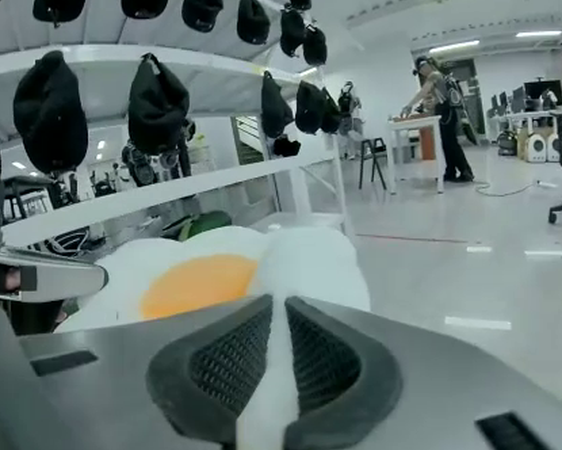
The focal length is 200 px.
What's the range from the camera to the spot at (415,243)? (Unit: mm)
1120 mm
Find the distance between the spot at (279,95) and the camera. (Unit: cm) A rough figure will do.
69 cm
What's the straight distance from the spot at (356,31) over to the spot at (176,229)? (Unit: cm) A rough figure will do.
444 cm
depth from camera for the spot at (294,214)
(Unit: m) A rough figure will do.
1.56 m
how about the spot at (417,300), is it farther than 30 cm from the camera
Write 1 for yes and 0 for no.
1
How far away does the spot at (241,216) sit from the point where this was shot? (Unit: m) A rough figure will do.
1.49 m
